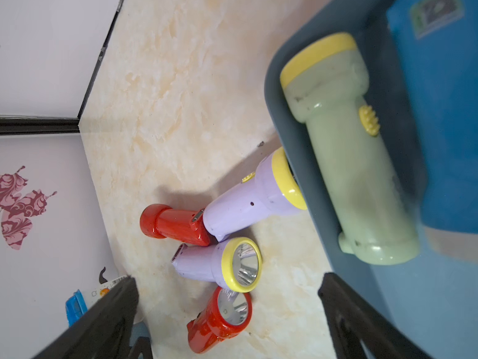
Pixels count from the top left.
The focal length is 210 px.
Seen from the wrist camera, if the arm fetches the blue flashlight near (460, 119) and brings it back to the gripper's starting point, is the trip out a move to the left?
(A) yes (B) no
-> (B)
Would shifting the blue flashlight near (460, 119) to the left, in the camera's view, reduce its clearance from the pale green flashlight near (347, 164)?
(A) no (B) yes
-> (B)
